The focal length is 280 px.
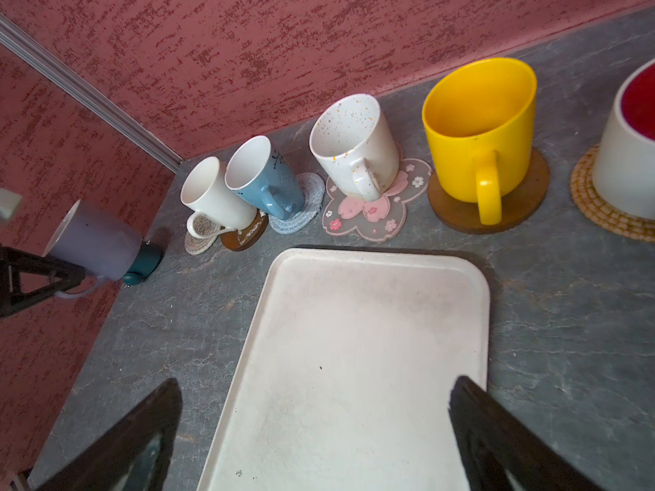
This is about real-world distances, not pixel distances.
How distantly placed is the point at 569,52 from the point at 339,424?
46.1 centimetres

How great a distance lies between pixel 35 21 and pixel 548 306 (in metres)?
0.902

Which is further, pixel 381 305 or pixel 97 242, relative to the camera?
pixel 97 242

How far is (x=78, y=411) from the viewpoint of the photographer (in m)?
0.502

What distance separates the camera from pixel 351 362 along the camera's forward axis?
0.299 m

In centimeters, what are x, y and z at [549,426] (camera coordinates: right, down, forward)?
(16.3, 12.4, 21.5)

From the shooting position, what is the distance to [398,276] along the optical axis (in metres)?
0.313

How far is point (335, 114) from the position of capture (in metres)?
0.349

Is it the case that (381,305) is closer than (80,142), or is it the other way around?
(381,305)

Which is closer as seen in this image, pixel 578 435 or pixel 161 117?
pixel 578 435

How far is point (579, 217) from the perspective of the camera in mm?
260

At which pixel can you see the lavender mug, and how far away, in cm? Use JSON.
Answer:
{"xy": [94, 241], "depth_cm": 34.0}

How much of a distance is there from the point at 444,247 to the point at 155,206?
2.548 feet

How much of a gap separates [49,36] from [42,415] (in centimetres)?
72.7

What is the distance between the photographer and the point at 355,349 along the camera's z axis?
0.302 metres

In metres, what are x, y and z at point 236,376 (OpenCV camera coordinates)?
(-0.118, 0.156, 0.350)

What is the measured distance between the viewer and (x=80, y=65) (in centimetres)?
56.1

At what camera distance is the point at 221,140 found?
0.689 meters
